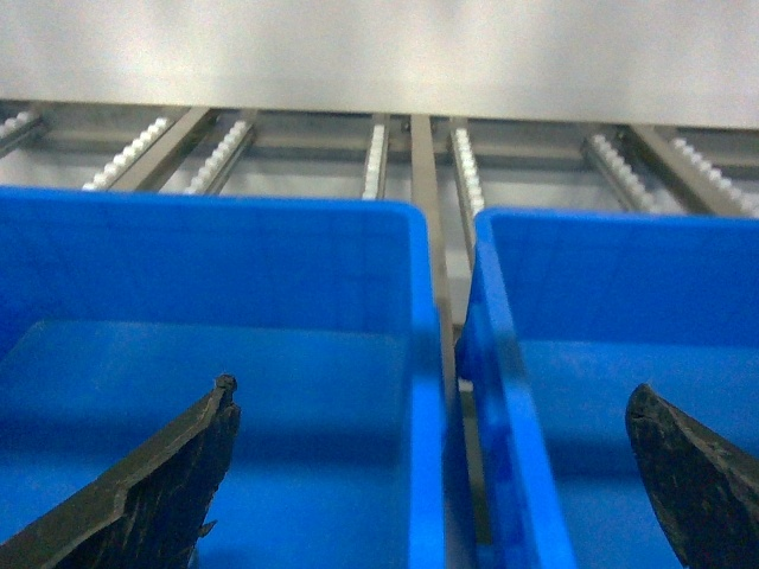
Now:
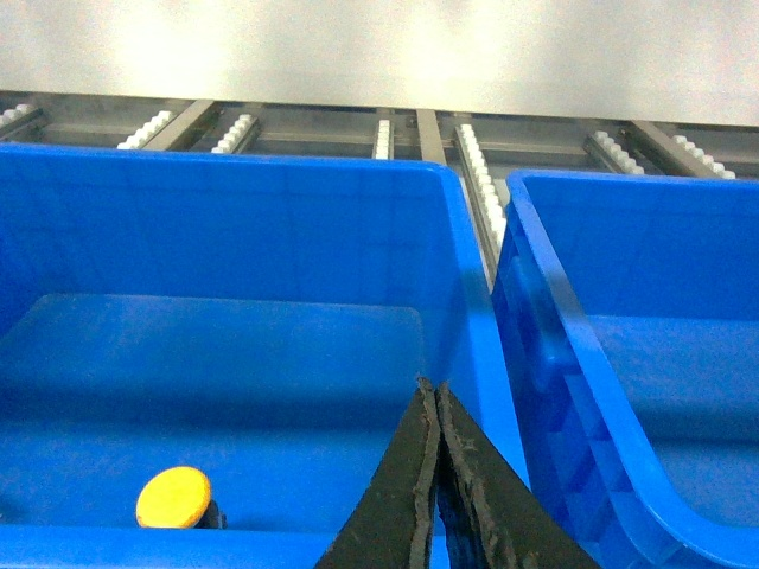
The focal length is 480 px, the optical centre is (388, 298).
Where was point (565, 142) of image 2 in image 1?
[561, 146]
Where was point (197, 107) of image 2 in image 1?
[193, 115]
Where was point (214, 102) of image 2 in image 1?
[209, 109]
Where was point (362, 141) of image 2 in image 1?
[356, 147]
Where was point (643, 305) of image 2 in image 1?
[617, 332]
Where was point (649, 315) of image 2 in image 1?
[624, 342]
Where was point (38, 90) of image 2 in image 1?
[38, 99]
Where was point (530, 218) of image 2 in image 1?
[491, 265]
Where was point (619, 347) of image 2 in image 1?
[591, 376]
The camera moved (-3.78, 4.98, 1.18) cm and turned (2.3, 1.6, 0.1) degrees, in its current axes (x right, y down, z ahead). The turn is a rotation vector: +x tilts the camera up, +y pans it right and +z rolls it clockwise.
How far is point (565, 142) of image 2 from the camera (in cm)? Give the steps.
Match in image 1: (561, 146)
Lens distortion: small
With the camera's turn undone = (561, 146) rotated by (-2.3, -1.6, -0.1) degrees = (544, 168)
Disparity in y = 168 - 142 = 26 px
Pixels from centre = 168 - 298 = -130 px
Depth = (focal length * move down - pixels from centre * move ahead) / disparity = (480 * 4.98 - (-130) * 1.18) / 26 = (2390.4 - (-153.4)) / 26 = 2543.8 / 26 = 97.8 cm
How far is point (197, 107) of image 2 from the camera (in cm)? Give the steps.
Match in image 1: (193, 115)
Lens distortion: small
With the camera's turn undone = (193, 115) rotated by (-2.3, -1.6, -0.1) degrees = (180, 135)
Disparity in y = 135 - 107 = 28 px
Pixels from centre = 135 - 298 = -163 px
Depth = (focal length * move down - pixels from centre * move ahead) / disparity = (480 * 4.98 - (-163) * 1.18) / 28 = (2390.4 - (-192.34)) / 28 = 2582.74 / 28 = 92.2 cm
